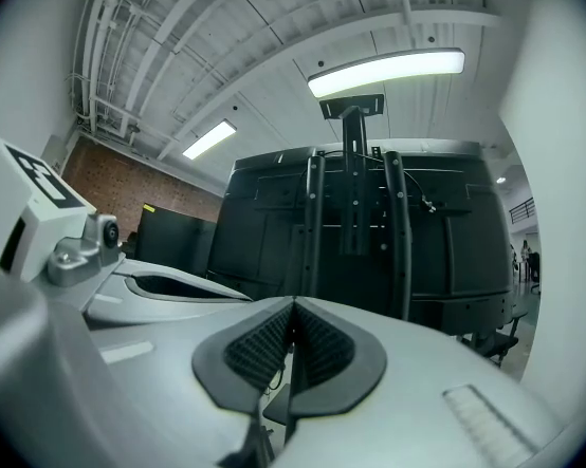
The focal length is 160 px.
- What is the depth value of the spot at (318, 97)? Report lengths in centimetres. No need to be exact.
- Roughly 101 centimetres
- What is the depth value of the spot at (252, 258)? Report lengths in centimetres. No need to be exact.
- Roughly 57 centimetres
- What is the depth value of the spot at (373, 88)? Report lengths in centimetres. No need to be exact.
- Roughly 110 centimetres
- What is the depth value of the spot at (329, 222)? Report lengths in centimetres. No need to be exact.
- Roughly 45 centimetres
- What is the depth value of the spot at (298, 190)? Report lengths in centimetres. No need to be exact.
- Roughly 47 centimetres
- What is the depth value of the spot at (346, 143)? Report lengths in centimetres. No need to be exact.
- Roughly 44 centimetres
